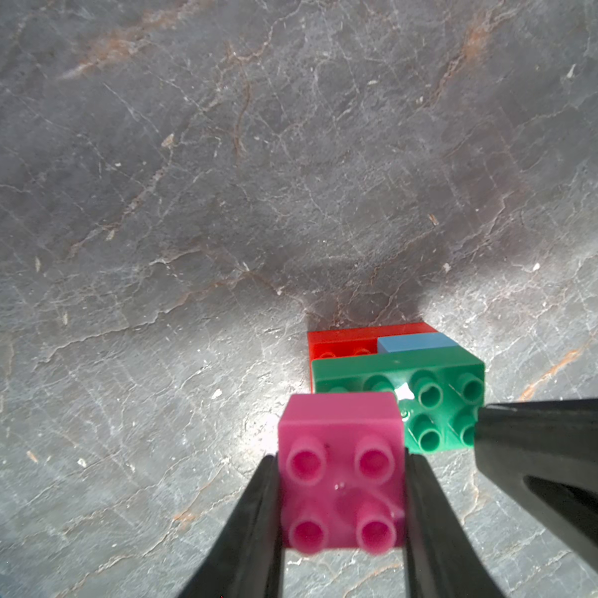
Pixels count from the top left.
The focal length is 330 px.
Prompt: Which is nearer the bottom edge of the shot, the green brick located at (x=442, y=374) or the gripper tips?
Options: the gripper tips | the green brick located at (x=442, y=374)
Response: the gripper tips

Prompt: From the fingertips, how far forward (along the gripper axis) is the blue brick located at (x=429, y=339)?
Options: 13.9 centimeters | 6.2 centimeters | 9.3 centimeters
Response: 6.2 centimeters

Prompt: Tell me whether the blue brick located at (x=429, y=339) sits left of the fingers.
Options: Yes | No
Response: No

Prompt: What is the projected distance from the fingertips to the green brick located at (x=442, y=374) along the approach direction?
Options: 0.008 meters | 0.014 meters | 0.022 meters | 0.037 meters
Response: 0.037 meters

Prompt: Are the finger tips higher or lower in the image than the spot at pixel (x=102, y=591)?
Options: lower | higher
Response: higher

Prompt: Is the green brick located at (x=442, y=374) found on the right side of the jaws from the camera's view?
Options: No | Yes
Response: Yes

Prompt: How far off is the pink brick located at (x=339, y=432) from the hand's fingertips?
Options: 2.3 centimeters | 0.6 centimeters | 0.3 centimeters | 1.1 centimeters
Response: 2.3 centimeters

